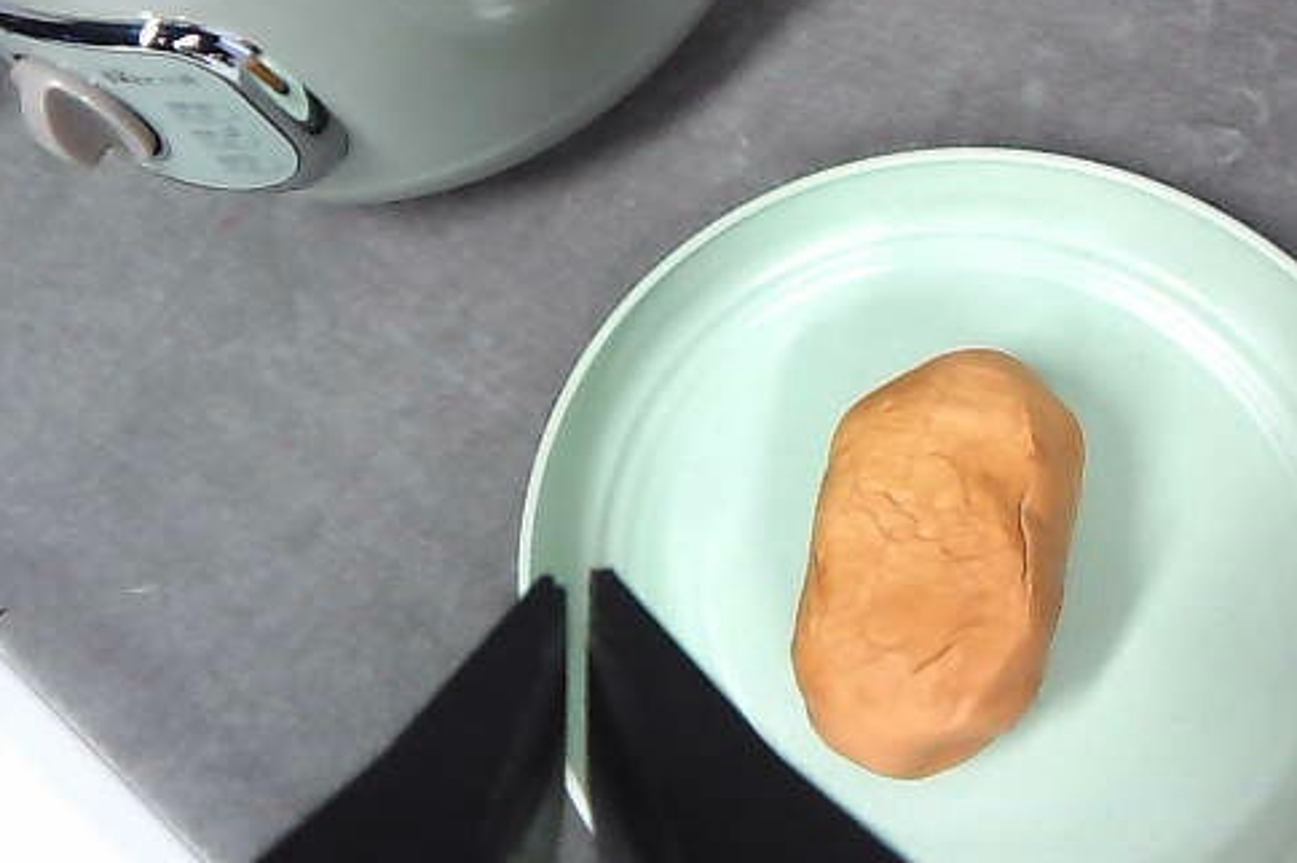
Comparing the green plate at 1193,301 with the potato at 944,558, the object at greater depth is the green plate.
